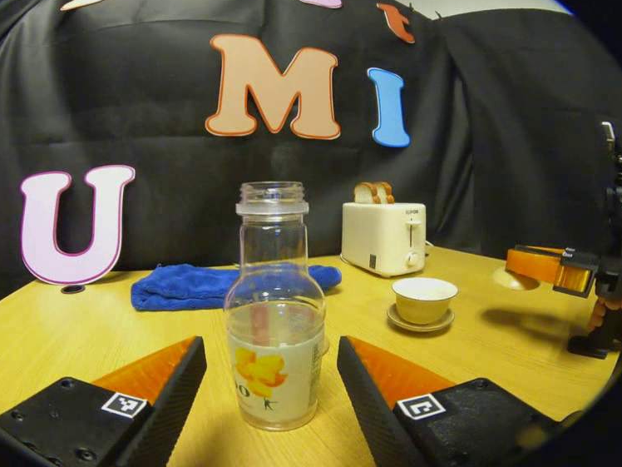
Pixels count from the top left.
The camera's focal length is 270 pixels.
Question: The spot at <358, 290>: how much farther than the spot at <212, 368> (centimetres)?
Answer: 24.1cm, approximately.

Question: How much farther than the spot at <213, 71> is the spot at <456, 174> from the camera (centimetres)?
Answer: Looks like 28.1cm.

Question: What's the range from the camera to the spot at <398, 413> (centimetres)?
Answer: Maybe 6.8cm.

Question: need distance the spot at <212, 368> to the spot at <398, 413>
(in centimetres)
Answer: Approximately 22.9cm.

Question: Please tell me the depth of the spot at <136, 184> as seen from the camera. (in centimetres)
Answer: Its depth is about 52.1cm.

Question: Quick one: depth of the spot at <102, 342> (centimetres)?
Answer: 23.6cm.

